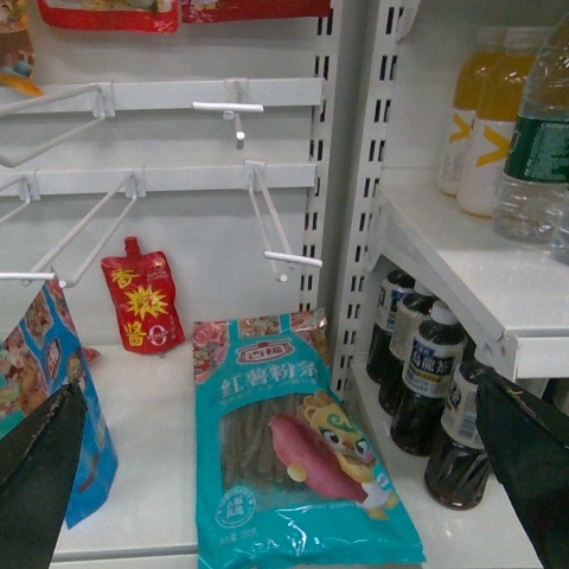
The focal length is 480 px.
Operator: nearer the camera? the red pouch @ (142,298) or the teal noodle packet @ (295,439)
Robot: the teal noodle packet
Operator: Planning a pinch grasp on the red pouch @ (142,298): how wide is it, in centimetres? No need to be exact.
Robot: 9 centimetres
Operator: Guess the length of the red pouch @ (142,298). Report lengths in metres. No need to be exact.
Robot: 0.18 metres
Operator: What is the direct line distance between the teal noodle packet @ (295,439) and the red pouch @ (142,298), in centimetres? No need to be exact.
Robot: 31 centimetres
